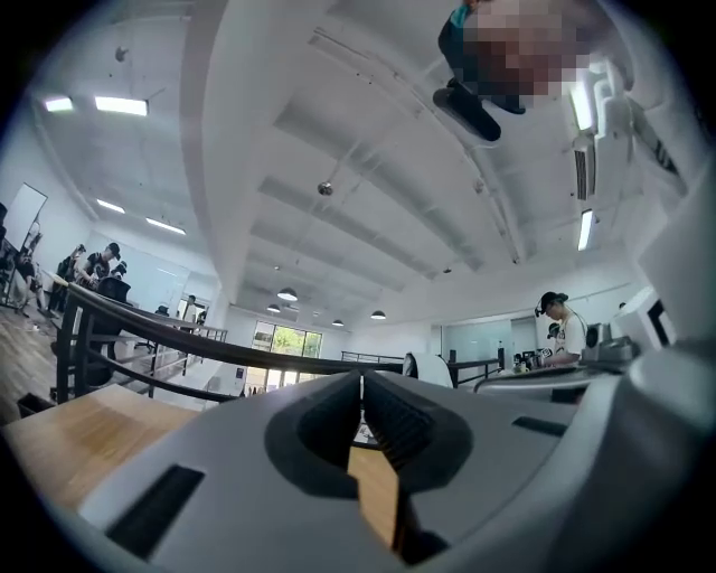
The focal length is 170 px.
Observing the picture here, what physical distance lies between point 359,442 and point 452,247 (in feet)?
13.067

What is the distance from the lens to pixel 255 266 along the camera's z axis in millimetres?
5485

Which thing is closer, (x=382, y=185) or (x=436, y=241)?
(x=382, y=185)

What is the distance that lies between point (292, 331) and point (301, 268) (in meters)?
2.544

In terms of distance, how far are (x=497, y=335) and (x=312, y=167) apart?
589.2 cm

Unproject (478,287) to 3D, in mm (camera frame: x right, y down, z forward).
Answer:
(3441, -28, 4202)

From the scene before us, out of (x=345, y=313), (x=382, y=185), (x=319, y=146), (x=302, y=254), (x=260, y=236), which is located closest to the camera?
(x=319, y=146)

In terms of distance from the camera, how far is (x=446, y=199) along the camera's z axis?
2.559m

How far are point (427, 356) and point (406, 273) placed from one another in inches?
177.35

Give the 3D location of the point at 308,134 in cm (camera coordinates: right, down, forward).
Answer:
(-68.0, -213.0, 181.3)

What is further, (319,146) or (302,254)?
(302,254)

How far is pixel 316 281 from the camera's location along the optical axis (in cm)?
609.5

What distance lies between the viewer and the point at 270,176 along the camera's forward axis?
8.512 ft

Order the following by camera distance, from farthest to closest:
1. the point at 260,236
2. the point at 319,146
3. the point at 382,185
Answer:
the point at 260,236, the point at 382,185, the point at 319,146

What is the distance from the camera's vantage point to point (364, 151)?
2.061m

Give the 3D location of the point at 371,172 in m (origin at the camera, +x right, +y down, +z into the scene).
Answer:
(0.232, -1.821, 2.356)

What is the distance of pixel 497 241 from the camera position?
310.4 centimetres

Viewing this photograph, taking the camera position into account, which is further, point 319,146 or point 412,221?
point 412,221

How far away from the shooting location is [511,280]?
347.1cm

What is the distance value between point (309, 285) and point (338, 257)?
210.0cm

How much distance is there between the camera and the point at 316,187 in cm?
281.3

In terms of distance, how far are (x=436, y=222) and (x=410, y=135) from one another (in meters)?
1.820

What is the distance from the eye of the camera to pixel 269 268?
5513 millimetres
